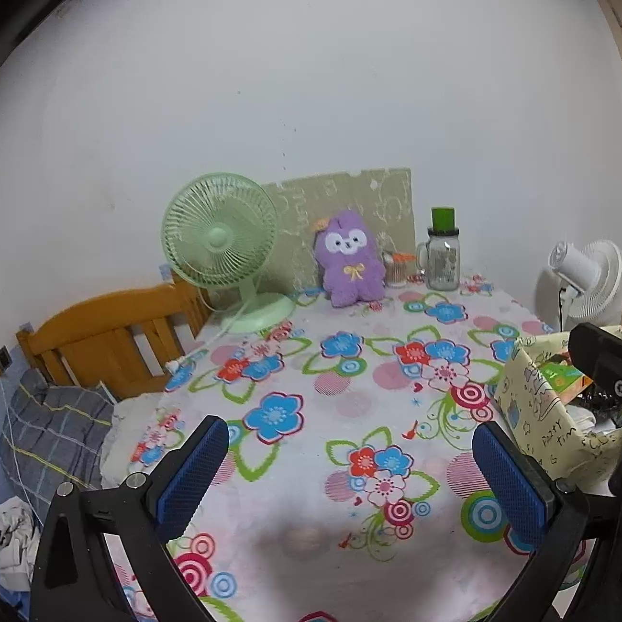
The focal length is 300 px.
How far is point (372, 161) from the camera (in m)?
0.617
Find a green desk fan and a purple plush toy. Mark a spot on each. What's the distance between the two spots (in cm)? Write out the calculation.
Green desk fan: pixel (219, 225), depth ≈ 43.6 cm
Purple plush toy: pixel (346, 247), depth ≈ 61.5 cm
Difference across the image ≈ 21.2 cm
Depth difference = 61.5 - 43.6 = 17.9 cm
Distance = √(difference across the image² + depth difference²) = √(21.2² + 17.9²) = 27.7 cm
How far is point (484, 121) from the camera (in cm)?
57.1
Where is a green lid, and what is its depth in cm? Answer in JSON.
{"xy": [442, 216], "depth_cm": 57.4}
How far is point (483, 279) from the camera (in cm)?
68.4
